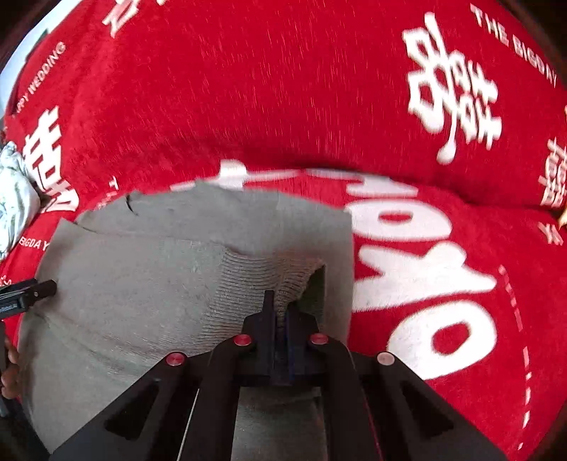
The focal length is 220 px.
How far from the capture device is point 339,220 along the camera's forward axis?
19.4 centimetres

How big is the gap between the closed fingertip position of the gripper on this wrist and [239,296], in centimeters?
3.8

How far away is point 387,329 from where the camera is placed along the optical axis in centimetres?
13.3

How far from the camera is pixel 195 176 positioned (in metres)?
0.297

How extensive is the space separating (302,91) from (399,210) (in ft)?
0.555

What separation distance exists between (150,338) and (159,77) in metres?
0.288

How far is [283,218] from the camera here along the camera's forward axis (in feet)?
0.668

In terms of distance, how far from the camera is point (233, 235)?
0.647ft

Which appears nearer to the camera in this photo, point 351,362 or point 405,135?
point 351,362

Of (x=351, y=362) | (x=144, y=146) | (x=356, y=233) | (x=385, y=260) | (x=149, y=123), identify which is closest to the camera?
(x=351, y=362)

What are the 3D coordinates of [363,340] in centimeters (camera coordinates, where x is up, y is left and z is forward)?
(-6.8, -5.9, 13.1)

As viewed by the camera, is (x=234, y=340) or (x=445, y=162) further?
(x=445, y=162)

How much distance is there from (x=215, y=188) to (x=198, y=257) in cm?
10.0

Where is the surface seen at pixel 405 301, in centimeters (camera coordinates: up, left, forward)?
(-4.7, -10.1, 14.6)

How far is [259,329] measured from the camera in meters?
0.087

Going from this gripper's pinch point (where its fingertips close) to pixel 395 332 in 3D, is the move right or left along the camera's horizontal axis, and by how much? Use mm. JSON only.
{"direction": "right", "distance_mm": 84}

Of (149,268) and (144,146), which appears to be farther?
(144,146)

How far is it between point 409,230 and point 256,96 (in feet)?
0.706

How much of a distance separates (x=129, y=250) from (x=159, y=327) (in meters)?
0.110

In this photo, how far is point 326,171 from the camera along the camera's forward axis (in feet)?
0.924

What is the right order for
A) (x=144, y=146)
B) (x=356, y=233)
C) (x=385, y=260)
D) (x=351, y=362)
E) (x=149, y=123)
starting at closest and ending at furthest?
1. (x=351, y=362)
2. (x=385, y=260)
3. (x=356, y=233)
4. (x=149, y=123)
5. (x=144, y=146)

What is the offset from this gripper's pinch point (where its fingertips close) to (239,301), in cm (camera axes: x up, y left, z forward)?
(-0.6, 2.9, 2.0)

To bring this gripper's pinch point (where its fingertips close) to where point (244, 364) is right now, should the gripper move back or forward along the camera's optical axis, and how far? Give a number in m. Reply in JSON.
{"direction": "back", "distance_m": 0.060}

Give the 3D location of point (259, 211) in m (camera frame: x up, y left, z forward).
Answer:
(0.030, 0.018, 0.214)

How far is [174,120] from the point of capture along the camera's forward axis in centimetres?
22.0

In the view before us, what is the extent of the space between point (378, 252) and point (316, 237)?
0.196 feet

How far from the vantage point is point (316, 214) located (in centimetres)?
20.3
